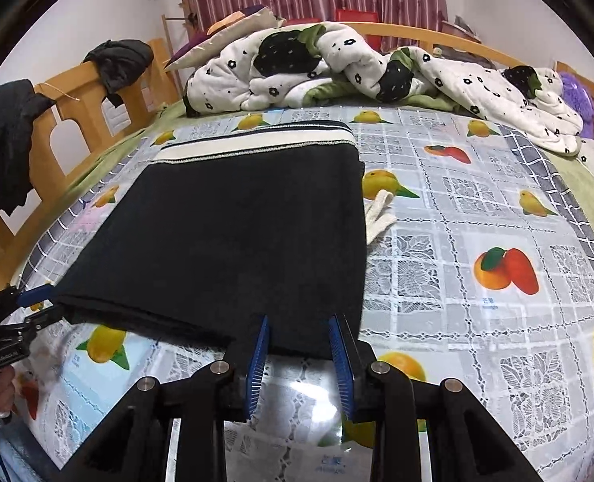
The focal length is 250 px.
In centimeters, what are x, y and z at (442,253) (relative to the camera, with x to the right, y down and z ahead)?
(13.2, 0.9, 19.6)

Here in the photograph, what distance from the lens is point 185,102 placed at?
0.66 meters

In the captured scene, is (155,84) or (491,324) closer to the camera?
(491,324)

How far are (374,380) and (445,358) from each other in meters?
0.10

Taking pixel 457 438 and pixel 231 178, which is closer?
pixel 457 438

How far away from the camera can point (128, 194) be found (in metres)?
0.28

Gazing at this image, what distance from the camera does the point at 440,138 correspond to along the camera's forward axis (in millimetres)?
361

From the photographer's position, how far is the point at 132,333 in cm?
17.4

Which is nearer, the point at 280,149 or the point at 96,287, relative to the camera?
the point at 96,287

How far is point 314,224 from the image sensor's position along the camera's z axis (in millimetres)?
181

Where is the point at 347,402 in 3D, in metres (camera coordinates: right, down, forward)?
(0.017, 0.054, 0.068)

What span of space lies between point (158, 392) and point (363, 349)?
7.8 cm

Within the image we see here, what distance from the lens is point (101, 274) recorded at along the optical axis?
17.2 centimetres

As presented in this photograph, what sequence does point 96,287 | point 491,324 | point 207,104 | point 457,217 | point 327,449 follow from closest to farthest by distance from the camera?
1. point 327,449
2. point 491,324
3. point 96,287
4. point 457,217
5. point 207,104

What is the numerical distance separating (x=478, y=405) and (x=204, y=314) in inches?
6.11

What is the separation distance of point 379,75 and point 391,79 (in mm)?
39

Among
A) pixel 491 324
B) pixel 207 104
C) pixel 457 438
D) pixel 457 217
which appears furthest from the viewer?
pixel 207 104

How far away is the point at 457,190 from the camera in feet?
0.85

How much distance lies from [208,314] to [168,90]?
1.20 m

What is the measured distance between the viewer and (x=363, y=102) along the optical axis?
53.4 cm

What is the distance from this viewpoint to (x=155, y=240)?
0.658 ft

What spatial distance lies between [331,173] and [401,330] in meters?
0.14

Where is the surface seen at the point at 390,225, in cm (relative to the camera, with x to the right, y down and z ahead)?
(9.1, -1.6, 22.9)
